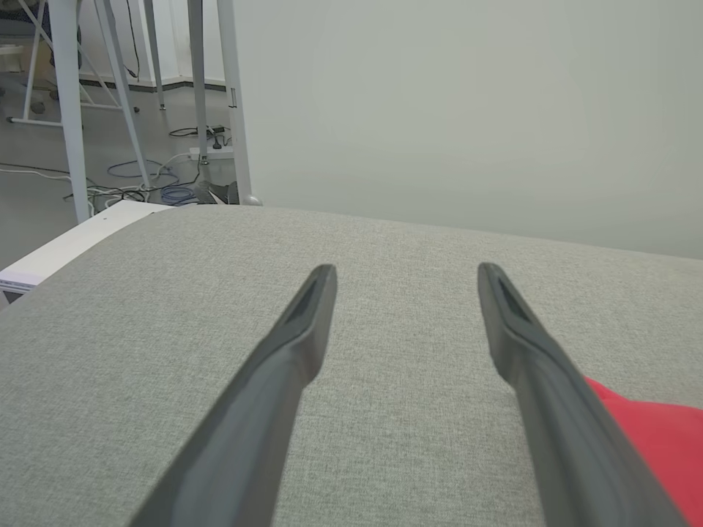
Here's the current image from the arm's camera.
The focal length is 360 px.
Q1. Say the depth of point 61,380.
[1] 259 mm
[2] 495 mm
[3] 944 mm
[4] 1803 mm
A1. [1] 259 mm

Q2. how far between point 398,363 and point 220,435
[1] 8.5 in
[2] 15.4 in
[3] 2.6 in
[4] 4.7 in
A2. [1] 8.5 in

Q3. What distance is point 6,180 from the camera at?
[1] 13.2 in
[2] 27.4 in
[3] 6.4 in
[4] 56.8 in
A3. [4] 56.8 in

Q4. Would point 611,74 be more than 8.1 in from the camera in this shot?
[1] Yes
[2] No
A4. [1] Yes

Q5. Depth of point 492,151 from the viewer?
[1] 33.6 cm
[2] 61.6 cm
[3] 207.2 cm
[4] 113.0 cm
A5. [2] 61.6 cm

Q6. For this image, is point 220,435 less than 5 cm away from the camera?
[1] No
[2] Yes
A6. [1] No

